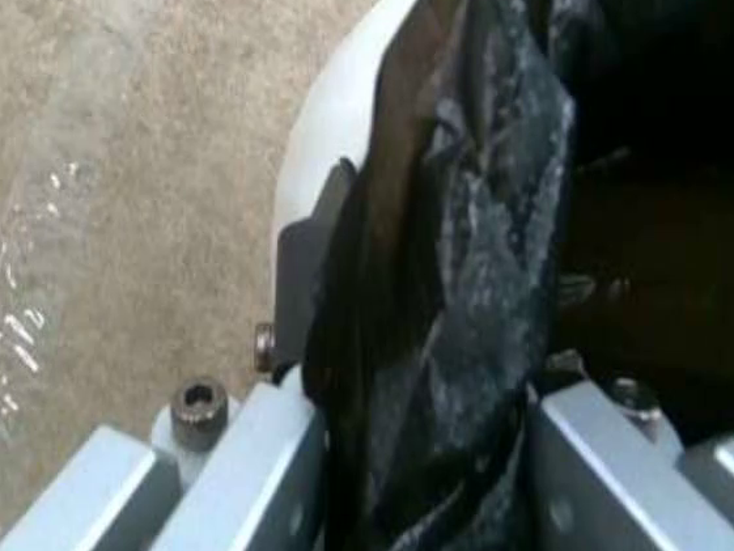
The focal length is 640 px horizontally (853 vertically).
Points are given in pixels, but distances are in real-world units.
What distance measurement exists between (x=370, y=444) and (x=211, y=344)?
32.5cm

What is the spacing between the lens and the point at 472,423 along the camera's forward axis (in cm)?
9.2

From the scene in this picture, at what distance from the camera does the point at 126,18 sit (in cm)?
45.7

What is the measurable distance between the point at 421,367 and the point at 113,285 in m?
0.340

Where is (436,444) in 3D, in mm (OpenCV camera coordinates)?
(9, 17, 92)

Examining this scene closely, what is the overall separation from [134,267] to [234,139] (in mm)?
109

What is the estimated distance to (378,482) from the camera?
0.093 metres

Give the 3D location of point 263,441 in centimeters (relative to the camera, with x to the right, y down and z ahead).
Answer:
(-1.5, 1.8, 9.4)

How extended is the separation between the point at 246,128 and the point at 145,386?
16.7 cm

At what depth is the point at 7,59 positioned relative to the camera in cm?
40.5

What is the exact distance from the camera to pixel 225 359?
0.406 metres

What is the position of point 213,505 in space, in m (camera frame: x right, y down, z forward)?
(-0.020, 0.022, 0.083)

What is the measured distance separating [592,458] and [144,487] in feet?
0.198

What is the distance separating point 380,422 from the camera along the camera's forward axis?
0.309ft

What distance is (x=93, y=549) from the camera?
7.8cm

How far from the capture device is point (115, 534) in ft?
0.269

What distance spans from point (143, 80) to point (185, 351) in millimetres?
157

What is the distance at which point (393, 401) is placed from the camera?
0.305 feet
